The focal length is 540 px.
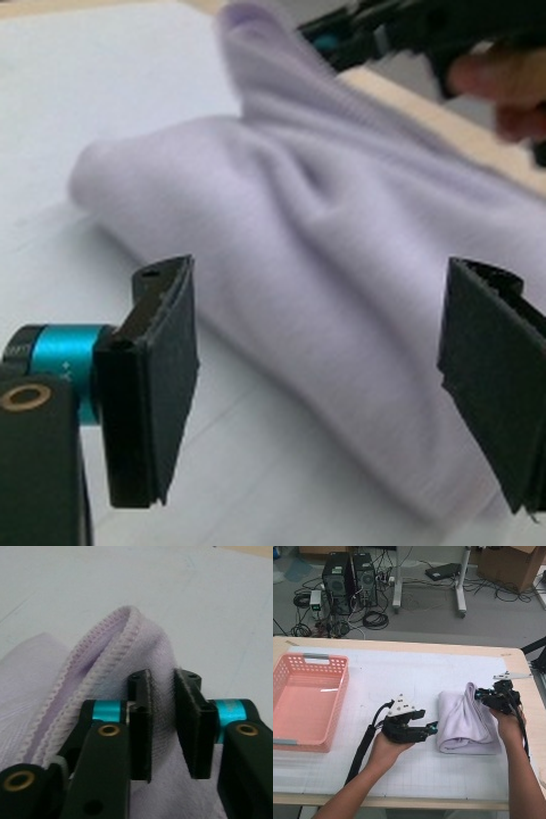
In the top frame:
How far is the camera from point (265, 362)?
0.20 meters

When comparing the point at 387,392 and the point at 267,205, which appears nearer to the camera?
the point at 387,392

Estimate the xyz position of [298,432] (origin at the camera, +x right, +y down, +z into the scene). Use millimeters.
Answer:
(8, 54, 183)

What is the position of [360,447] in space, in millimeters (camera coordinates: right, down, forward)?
(28, 56, 174)

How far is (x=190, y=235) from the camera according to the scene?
0.651 ft

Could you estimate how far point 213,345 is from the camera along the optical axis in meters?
0.20

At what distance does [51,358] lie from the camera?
2.97 inches

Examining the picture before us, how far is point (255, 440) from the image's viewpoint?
177 mm

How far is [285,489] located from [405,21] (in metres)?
0.18

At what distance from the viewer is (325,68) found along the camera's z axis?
0.764 ft

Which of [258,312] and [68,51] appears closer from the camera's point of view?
[258,312]

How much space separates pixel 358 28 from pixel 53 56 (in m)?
0.21

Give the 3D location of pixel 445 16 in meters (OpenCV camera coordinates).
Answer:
(0.069, -0.102, 0.216)

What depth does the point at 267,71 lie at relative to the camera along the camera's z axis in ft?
0.77

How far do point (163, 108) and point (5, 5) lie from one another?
0.17 m

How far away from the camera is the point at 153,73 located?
0.35m

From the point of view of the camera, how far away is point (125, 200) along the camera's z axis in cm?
20.7

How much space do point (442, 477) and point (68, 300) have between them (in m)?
0.14

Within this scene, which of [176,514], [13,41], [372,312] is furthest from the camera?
[13,41]

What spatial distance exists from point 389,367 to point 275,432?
1.73 inches

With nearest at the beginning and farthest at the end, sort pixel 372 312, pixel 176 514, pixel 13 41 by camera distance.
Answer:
pixel 176 514
pixel 372 312
pixel 13 41

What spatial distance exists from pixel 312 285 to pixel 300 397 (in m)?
0.04

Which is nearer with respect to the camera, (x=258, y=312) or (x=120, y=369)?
(x=120, y=369)
